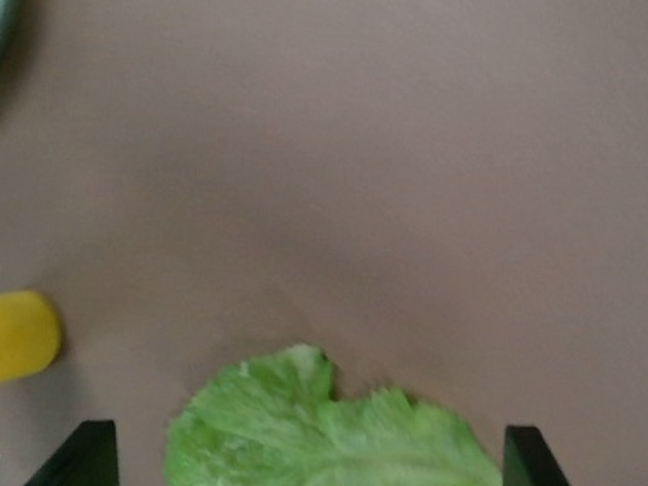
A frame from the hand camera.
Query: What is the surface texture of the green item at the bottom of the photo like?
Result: Crinkled, with ruffled edges
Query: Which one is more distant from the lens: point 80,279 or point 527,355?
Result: point 80,279
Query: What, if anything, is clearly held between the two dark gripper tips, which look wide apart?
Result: Nothing clearly held; a green leaf lies between them
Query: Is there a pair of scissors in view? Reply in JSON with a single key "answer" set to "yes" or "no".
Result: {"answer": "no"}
